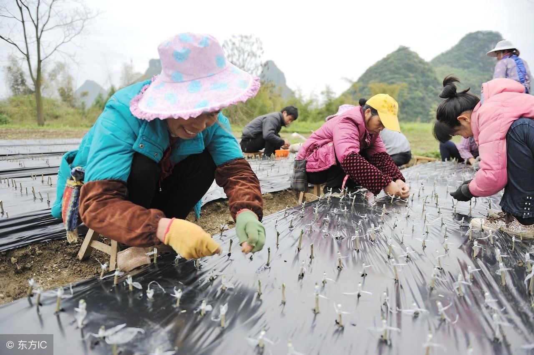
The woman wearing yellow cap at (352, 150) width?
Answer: Around 523 mm
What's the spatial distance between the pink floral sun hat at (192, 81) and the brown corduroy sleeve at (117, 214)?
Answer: Around 445 mm
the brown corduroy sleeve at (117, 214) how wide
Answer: Around 145 mm
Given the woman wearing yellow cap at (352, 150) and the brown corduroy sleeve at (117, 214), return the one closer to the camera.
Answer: The brown corduroy sleeve
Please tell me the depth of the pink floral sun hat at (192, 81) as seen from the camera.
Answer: Around 1150 mm
